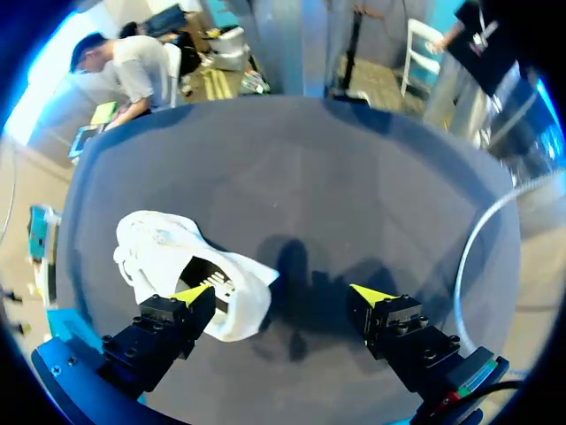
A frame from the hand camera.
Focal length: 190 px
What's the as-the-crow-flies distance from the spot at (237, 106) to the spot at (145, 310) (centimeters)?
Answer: approximately 37.9 centimeters
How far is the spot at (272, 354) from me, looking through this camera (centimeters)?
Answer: approximately 21.7 centimeters
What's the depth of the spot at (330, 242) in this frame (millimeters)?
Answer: approximately 250 millimeters
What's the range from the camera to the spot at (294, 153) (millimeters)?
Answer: approximately 288 millimeters
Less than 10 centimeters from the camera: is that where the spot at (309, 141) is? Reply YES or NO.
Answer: NO
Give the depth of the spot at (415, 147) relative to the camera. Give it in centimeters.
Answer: approximately 27.3 centimeters
